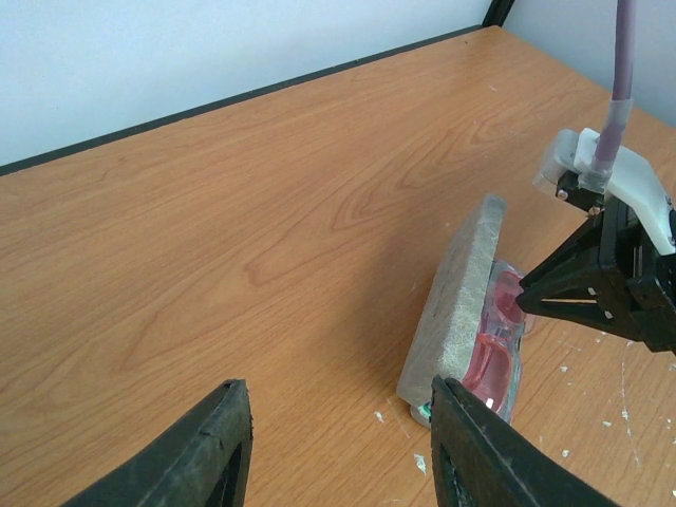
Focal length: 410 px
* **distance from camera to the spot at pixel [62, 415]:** 24.3 centimeters
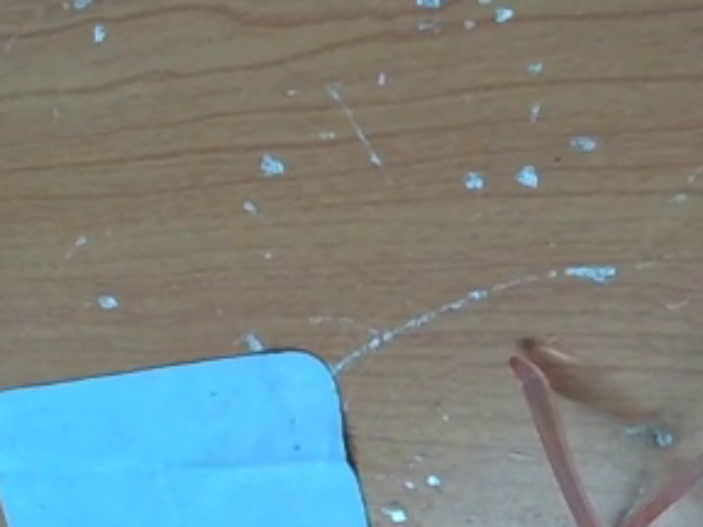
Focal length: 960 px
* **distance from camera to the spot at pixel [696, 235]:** 19.1 centimeters
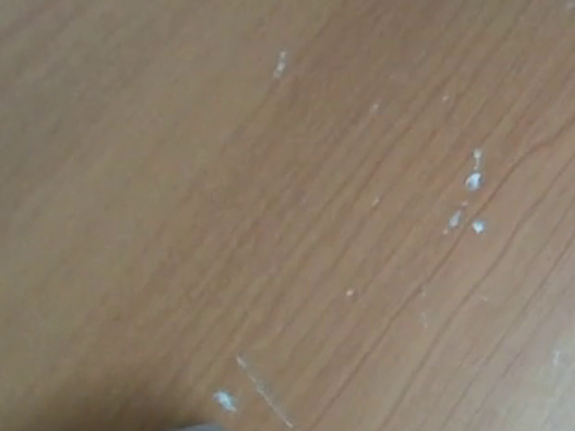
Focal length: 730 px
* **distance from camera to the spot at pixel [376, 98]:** 25.8 centimeters
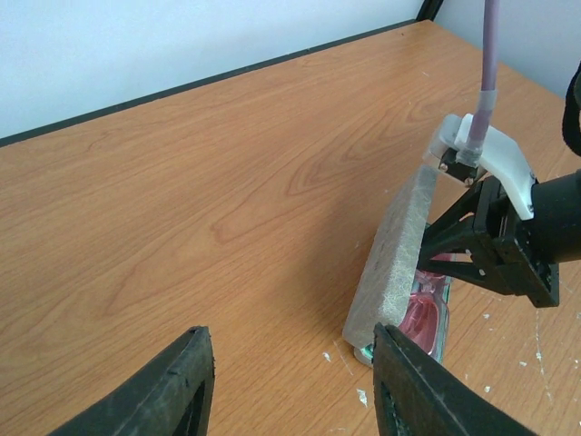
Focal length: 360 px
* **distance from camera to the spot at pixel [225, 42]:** 48.1 centimeters
